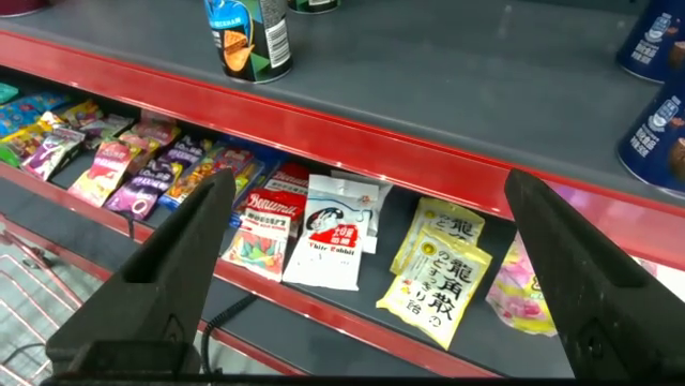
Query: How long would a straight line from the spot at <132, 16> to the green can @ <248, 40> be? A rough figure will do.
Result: 27 centimeters
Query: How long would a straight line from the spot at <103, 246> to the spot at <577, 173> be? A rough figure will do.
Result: 135 centimeters
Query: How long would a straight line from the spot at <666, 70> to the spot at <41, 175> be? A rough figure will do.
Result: 113 centimeters
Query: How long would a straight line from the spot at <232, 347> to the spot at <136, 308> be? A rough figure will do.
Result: 105 centimeters
